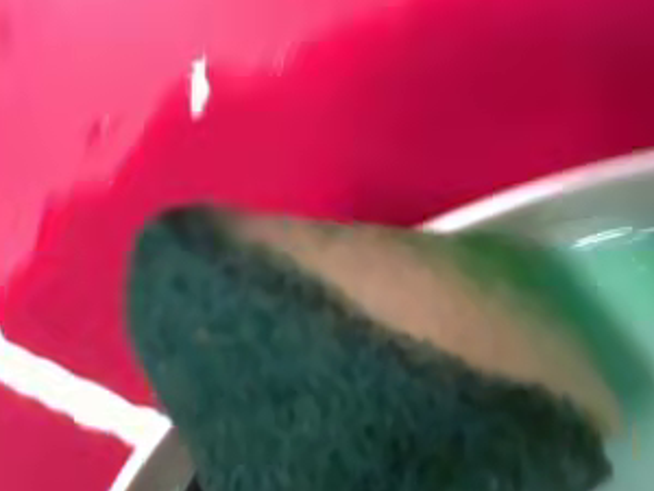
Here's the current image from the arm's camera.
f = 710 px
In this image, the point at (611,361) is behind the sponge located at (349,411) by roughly 2.2 cm.
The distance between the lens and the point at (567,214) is 8.4 cm.
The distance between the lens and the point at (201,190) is 9.6 cm.
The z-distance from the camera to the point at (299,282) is 6.5 cm.
